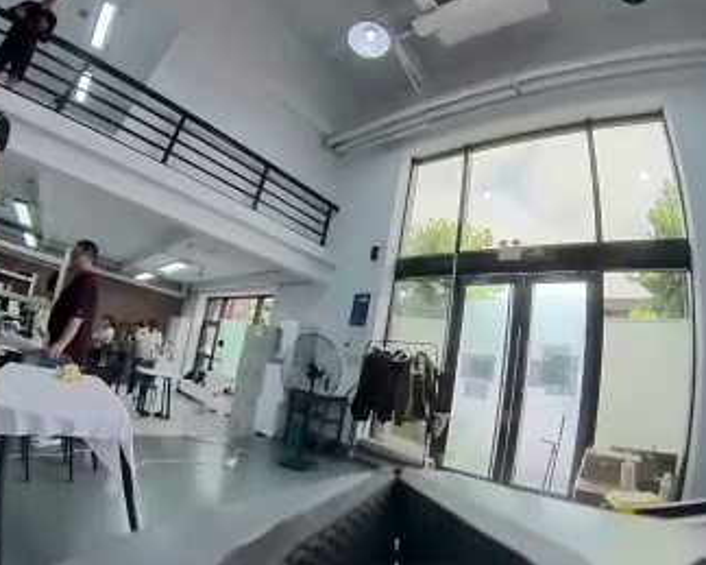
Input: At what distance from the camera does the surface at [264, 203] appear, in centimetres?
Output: 460.8 centimetres.
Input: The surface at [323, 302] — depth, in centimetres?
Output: 507.8 centimetres.
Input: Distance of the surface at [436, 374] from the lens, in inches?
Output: 141.2 inches.
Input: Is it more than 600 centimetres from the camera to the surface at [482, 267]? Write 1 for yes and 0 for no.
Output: 0
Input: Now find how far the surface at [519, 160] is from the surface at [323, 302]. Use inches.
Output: 137.9 inches.
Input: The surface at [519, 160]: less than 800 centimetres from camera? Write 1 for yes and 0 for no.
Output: 1
